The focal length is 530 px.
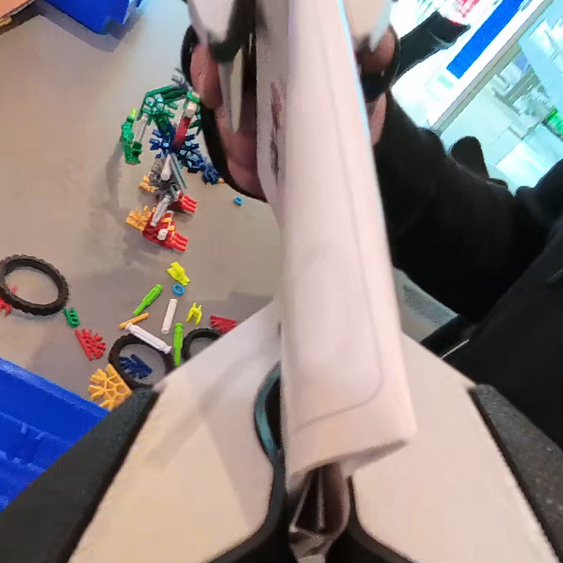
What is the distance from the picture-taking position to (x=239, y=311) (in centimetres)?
45.9

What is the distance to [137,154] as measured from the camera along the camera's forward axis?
0.43m

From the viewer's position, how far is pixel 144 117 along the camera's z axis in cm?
42.9

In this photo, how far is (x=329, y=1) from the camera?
97mm

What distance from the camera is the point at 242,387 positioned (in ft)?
0.31

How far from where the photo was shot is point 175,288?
1.412ft

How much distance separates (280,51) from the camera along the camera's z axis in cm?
12.8

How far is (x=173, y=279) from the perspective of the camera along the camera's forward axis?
0.44 meters

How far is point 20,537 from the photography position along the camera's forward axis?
0.07 metres
